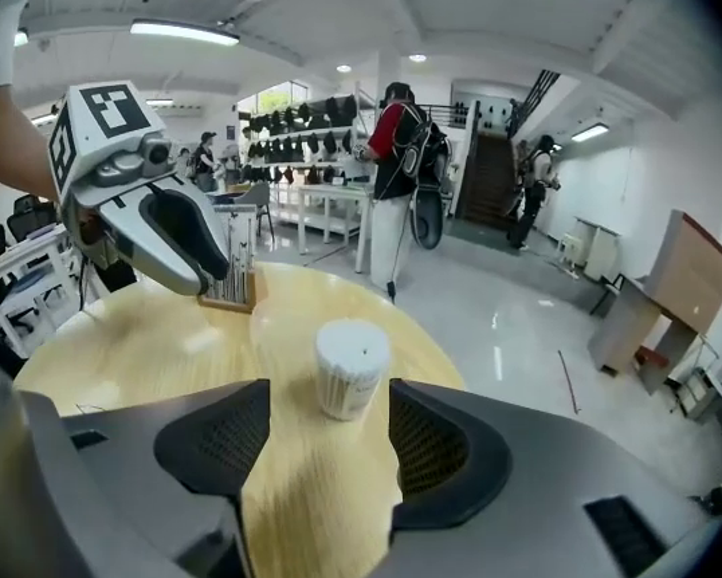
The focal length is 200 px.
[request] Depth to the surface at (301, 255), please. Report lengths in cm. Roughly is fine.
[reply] 214
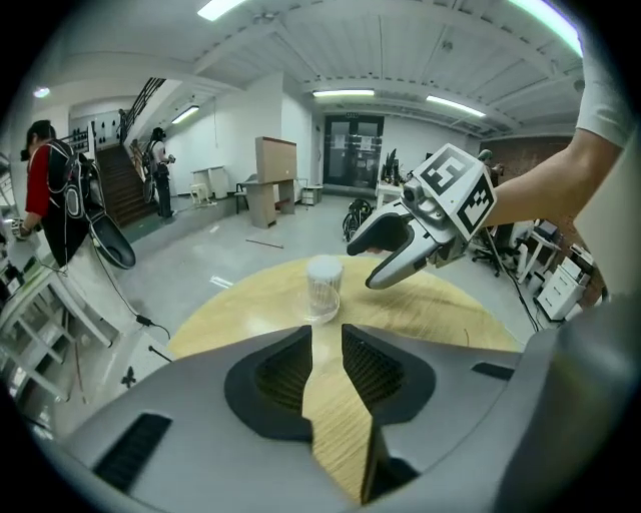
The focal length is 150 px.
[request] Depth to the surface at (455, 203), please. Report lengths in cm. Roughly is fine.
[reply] 11
